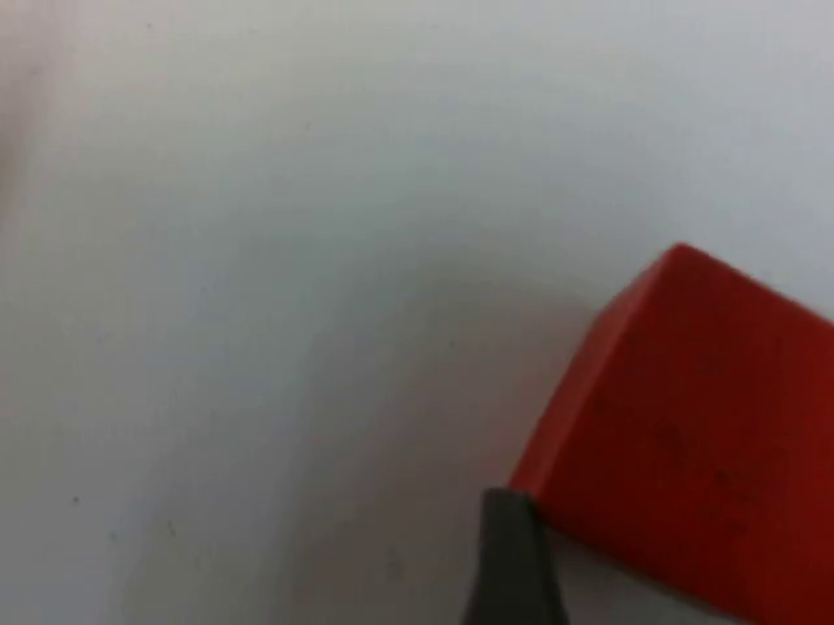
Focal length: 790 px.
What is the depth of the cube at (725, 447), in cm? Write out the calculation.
Actual span ≈ 4.7 cm
Edge pixels: (656, 580), (800, 305)
Apparent span = √((800 − 656)² + (580 − 305)²) = 310 px
Distance from the camera = focal length × actual span / apparent span = 790 × 4.7 / 310 = 12.0 cm
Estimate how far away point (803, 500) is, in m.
0.11
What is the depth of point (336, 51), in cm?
18.4
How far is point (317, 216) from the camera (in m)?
0.18
